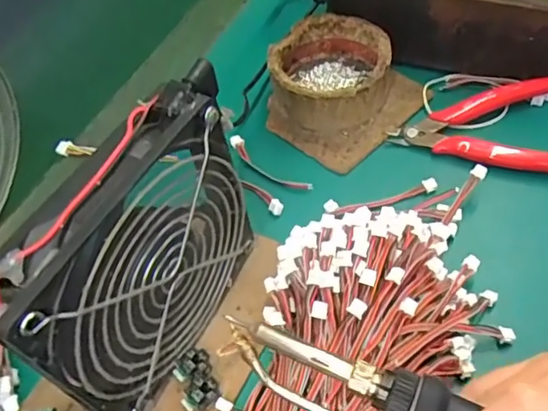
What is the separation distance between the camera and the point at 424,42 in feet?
1.279

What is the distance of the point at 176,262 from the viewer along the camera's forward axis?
0.254 m

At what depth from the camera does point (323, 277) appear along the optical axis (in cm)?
28.0

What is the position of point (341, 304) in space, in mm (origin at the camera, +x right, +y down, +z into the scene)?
(35, 50, 275)

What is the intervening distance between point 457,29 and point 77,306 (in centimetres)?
30.5

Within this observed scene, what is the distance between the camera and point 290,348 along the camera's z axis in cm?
21.6

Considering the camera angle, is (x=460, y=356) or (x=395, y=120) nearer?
(x=460, y=356)

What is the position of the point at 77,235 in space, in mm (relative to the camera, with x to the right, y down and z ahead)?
(-70, 11, 204)

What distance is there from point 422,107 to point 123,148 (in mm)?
236

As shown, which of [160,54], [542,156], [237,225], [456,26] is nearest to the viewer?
[237,225]

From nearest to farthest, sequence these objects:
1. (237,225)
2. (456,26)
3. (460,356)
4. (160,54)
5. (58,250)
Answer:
1. (58,250)
2. (460,356)
3. (237,225)
4. (456,26)
5. (160,54)

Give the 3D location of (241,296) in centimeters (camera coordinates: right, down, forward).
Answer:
(-1.8, 5.1, 31.3)

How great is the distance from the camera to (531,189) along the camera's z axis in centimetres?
34.4

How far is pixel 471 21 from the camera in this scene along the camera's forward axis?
361 mm

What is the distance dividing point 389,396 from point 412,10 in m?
0.276

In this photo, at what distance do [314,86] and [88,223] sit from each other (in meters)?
0.229

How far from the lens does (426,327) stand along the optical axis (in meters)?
0.272

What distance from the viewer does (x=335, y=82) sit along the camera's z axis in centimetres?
39.2

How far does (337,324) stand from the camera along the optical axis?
0.274 meters

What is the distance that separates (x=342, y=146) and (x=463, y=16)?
123 millimetres

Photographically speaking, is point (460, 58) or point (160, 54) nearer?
point (460, 58)

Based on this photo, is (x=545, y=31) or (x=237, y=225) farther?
(x=545, y=31)

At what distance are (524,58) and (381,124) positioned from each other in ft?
0.362
